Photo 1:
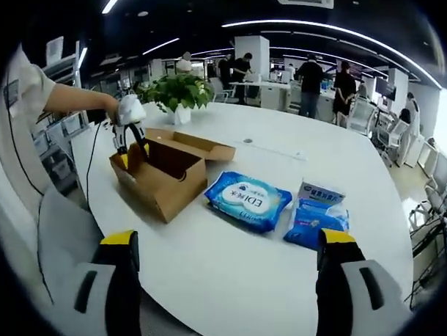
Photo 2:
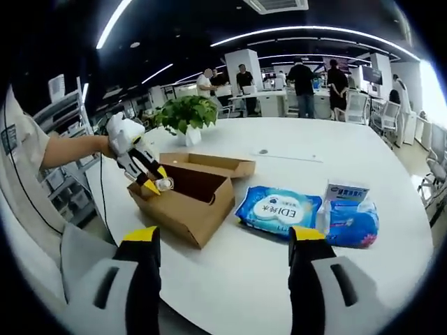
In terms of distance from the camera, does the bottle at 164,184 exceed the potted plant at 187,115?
No
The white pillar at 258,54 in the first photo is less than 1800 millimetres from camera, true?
No
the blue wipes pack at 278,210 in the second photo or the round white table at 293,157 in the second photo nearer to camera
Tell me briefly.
the blue wipes pack
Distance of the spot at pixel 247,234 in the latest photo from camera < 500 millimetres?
Yes
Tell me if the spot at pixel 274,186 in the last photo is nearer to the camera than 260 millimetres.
No
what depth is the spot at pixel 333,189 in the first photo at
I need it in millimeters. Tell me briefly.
Close to 287 millimetres.
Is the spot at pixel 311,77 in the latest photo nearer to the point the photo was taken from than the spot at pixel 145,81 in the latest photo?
Yes
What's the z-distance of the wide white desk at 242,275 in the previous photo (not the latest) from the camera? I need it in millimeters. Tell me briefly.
Depth: 221 millimetres.
